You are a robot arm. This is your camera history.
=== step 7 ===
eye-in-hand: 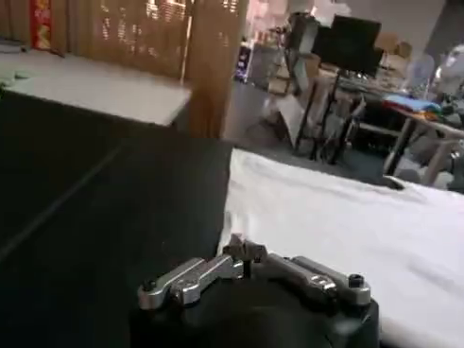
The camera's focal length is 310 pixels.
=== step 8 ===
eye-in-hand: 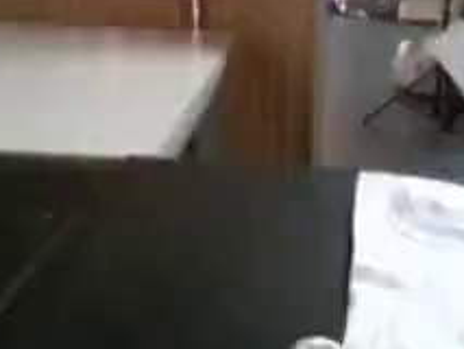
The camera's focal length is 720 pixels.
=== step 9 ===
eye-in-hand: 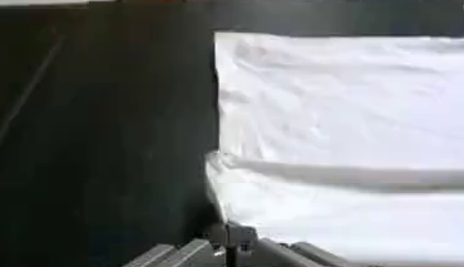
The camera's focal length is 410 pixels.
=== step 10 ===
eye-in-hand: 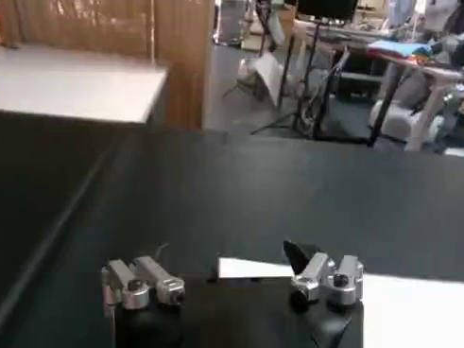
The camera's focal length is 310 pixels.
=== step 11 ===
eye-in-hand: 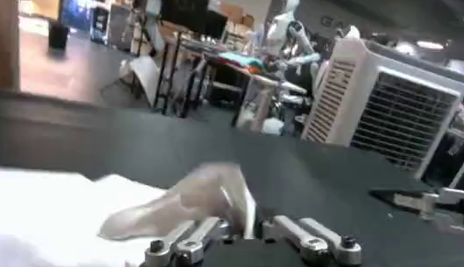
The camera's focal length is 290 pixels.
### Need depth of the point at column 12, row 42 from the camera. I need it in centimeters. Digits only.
84.9

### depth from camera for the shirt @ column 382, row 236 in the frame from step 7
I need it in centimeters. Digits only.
45.5

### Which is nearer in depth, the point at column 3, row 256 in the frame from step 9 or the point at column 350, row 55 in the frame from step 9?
point at column 3, row 256 in the frame from step 9

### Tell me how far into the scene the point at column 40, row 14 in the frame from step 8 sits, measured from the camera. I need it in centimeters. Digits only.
121.7

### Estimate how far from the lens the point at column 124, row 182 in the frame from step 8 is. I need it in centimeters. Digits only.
52.3

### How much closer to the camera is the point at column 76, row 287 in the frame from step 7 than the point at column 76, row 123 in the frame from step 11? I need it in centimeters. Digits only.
20.2

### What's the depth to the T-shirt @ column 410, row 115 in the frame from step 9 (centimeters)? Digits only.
37.8

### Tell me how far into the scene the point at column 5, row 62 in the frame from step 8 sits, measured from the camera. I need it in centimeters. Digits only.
90.4

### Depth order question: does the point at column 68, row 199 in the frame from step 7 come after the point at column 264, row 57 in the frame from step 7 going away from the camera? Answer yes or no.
no

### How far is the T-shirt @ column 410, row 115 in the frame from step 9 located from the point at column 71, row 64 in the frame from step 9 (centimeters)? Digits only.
35.6

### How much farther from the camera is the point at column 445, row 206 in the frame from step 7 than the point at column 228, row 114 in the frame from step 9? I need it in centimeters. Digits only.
23.8

